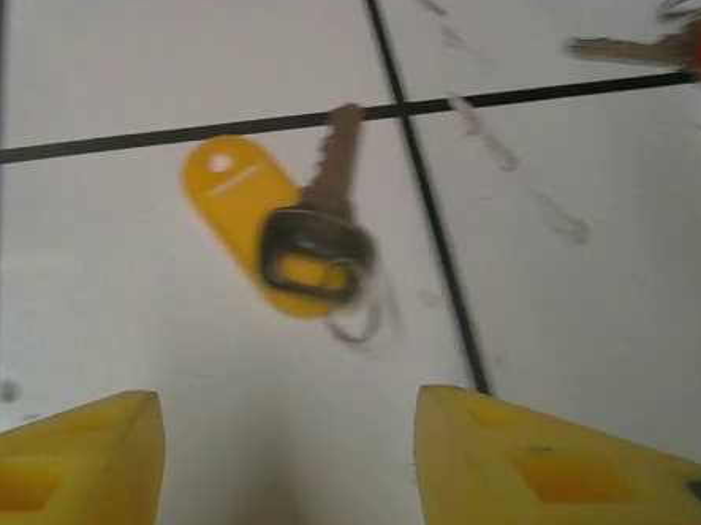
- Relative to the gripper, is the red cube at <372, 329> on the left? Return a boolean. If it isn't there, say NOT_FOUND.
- NOT_FOUND
